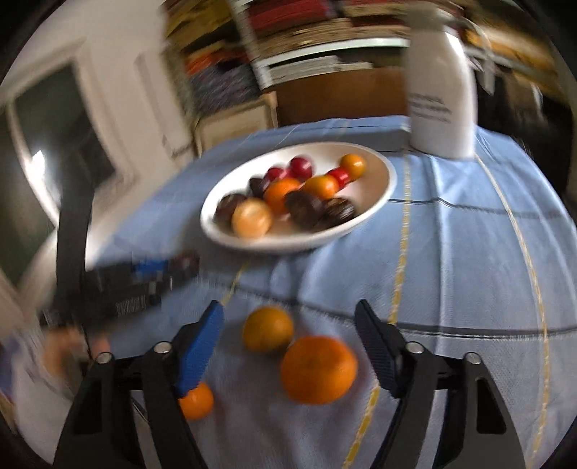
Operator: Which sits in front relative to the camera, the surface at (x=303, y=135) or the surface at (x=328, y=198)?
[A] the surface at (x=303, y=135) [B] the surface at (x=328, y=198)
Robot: B
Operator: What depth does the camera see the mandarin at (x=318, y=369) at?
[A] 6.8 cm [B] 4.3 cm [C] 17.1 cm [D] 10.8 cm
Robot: D
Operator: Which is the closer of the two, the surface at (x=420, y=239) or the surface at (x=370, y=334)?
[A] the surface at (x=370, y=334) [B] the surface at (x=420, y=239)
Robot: A
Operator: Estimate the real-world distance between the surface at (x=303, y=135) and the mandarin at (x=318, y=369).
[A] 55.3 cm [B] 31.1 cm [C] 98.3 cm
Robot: A
